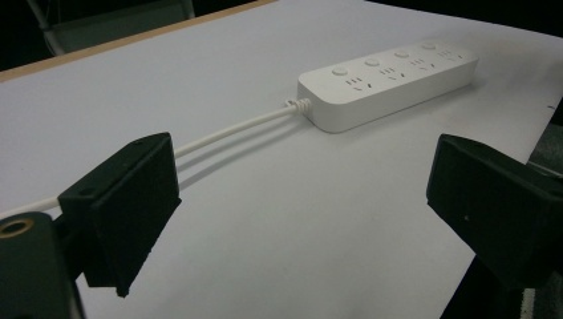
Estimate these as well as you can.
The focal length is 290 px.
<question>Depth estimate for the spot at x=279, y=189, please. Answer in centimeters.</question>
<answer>The spot at x=279, y=189 sits 22.0 cm from the camera.</answer>
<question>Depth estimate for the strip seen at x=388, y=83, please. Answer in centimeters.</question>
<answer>The strip seen at x=388, y=83 sits 27.3 cm from the camera.</answer>
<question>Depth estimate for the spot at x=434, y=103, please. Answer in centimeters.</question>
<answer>The spot at x=434, y=103 sits 30.2 cm from the camera.</answer>
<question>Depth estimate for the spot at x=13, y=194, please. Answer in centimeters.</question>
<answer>The spot at x=13, y=194 sits 22.6 cm from the camera.</answer>
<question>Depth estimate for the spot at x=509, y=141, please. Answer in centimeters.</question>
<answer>The spot at x=509, y=141 sits 25.2 cm from the camera.</answer>
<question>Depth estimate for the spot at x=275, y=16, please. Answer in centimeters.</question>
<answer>The spot at x=275, y=16 sits 54.0 cm from the camera.</answer>
